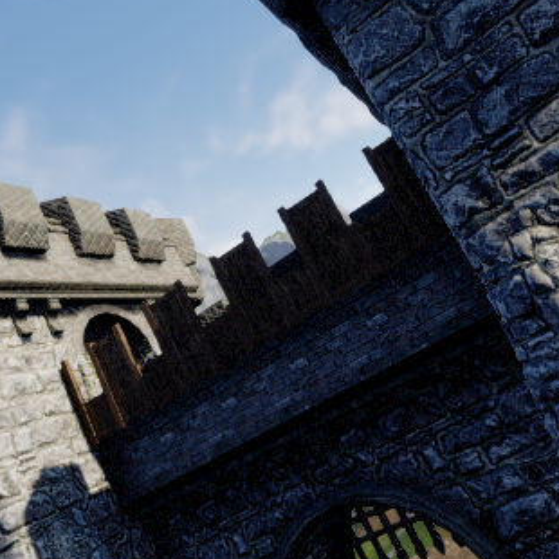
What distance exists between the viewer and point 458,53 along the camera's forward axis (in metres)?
7.86

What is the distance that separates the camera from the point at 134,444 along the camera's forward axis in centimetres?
1351

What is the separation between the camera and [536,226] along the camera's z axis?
7.37 m

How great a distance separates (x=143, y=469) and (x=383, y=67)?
1018 cm

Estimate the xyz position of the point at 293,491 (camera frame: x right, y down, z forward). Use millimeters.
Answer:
(276, 4561, 12263)

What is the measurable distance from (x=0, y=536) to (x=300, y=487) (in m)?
6.15

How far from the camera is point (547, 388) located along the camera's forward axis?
7357mm

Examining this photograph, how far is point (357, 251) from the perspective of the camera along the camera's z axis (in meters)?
11.0

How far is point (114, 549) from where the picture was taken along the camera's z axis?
12824 mm

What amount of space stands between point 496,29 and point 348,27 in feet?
6.84

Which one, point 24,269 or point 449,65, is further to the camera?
point 24,269

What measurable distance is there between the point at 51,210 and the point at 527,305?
14.0 meters

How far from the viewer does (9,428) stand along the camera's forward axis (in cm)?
1230

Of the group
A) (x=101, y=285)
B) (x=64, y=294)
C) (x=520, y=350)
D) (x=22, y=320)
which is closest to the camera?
(x=520, y=350)

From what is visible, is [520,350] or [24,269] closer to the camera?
[520,350]

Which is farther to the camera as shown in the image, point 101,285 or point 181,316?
point 101,285

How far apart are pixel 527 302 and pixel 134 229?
14013mm

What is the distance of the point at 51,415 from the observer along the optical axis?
1337 cm

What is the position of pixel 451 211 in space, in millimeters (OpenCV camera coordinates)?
(2339, -910, 7931)

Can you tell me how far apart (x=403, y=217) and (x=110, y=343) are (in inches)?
292

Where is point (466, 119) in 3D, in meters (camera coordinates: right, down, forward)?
(2.48, -2.12, 7.79)

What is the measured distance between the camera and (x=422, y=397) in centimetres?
1115

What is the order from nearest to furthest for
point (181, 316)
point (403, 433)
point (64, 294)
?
point (403, 433) < point (181, 316) < point (64, 294)
